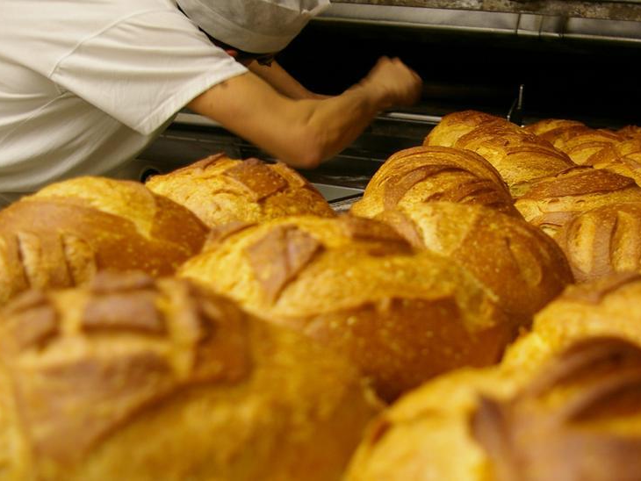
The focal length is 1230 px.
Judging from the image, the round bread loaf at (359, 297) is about 28.0 cm long.
